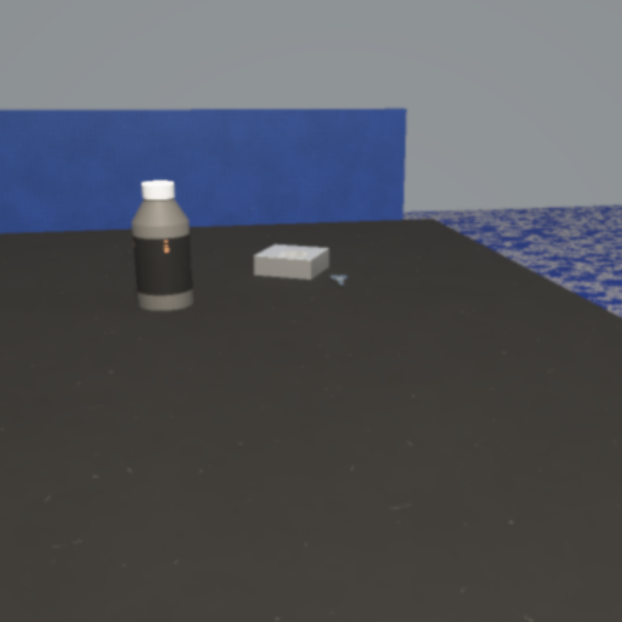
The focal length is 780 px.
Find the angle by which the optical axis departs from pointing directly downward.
About 73°.
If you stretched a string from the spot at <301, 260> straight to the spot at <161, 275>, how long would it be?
About 182 millimetres.
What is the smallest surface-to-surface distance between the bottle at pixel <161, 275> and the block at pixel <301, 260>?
About 114 millimetres.
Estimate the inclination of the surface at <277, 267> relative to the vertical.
About 0°.
